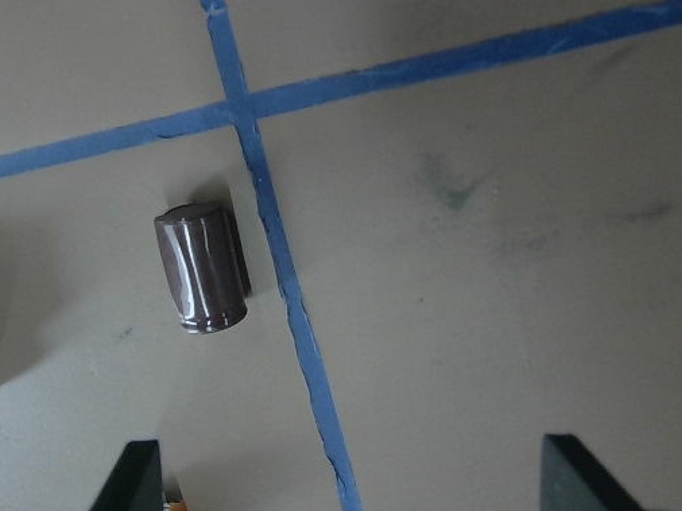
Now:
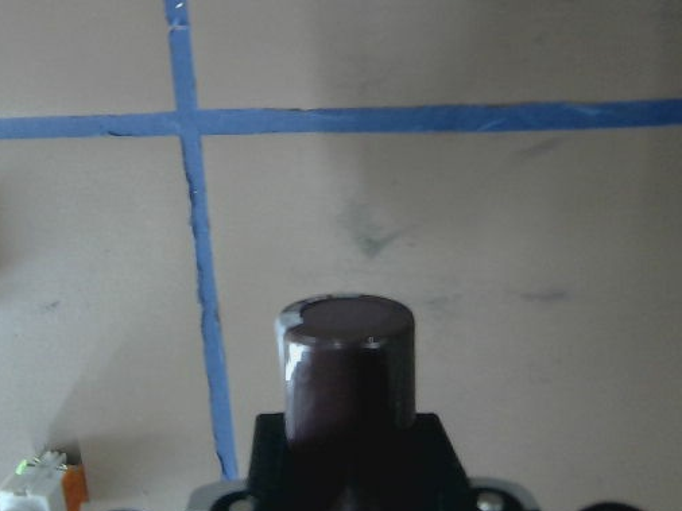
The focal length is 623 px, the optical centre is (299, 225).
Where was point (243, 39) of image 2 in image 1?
[286, 10]
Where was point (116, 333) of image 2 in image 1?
[198, 349]
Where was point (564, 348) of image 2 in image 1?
[675, 264]
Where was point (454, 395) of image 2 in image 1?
[568, 340]
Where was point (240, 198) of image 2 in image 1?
[308, 177]
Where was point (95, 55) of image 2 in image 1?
[133, 59]
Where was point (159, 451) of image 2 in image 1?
[262, 466]
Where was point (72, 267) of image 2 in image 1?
[140, 288]
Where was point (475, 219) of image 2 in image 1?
[559, 146]
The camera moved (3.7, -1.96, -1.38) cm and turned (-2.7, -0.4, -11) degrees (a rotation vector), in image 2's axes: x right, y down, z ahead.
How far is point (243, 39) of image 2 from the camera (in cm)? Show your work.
In image 1: (286, 10)
Lens distortion: small
With the camera's turn undone = (286, 10) rotated by (2.7, 0.4, 11) degrees = (335, -21)
Shift in x = 335 − 243 = 92 px
Pixels from centre = 335 − 299 = 36 px
Depth = (focal length × move right − pixels from centre × move ahead) ÷ shift = (623 × 3.7 − 36 × (-1.38)) ÷ 92 = (2305.1 − (-49.68)) ÷ 92 = 2354.78 ÷ 92 = 25.6 cm
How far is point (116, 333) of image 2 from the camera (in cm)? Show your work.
In image 1: (198, 349)
Lens distortion: small
With the camera's turn undone = (198, 349) rotated by (2.7, 0.4, 11) degrees = (184, 298)
Shift in x = 184 − 116 = 68 px
Pixels from centre = 184 − 299 = -115 px
Depth = (focal length × move right − pixels from centre × move ahead) ÷ shift = (623 × 3.7 − (-115) × (-1.38)) ÷ 68 = (2305.1 − 158.7) ÷ 68 = 2146.4 ÷ 68 = 31.6 cm
